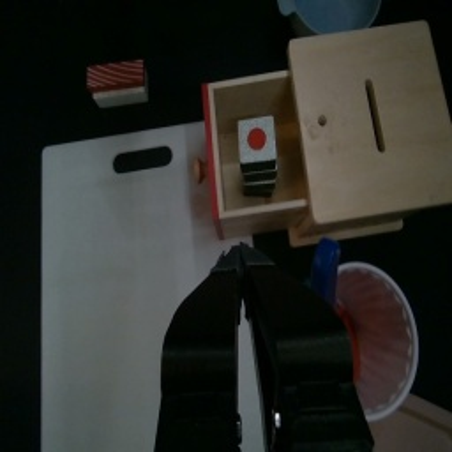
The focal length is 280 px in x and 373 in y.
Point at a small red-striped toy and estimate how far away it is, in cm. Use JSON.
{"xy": [117, 78], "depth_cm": 34.5}
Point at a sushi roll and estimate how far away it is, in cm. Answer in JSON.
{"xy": [256, 152], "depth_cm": 27.0}
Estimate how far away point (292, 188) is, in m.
0.352
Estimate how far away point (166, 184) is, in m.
0.356
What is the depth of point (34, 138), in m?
0.357
